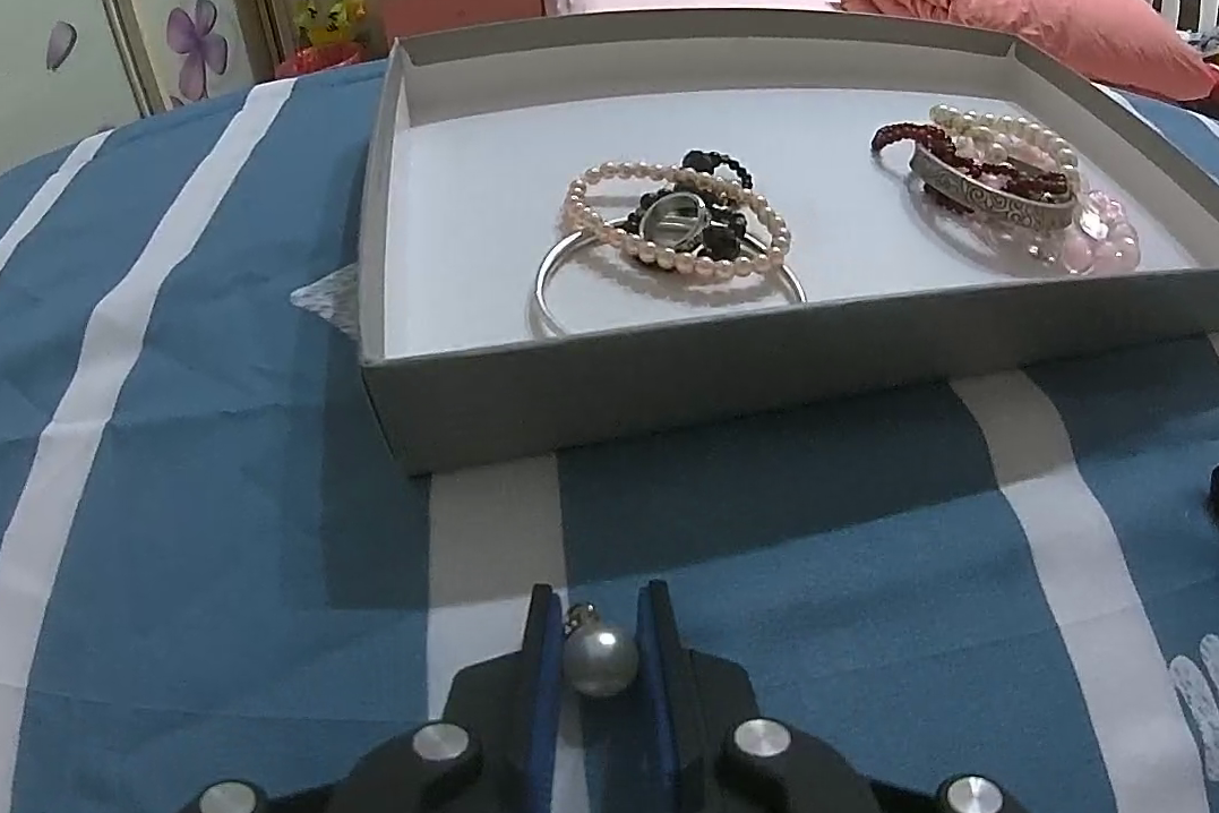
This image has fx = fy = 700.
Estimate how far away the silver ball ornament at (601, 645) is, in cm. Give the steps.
Physical span ≈ 1.4 cm
Opposite edges: (601, 617), (601, 698)
Span in pixels = 698 - 617 = 81 px
Distance from the camera = focal length · physical span / span in pixels = 700 · 1.4 / 81 = 12.1 cm
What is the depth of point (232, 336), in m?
0.184
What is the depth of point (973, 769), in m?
0.106
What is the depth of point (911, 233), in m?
0.207
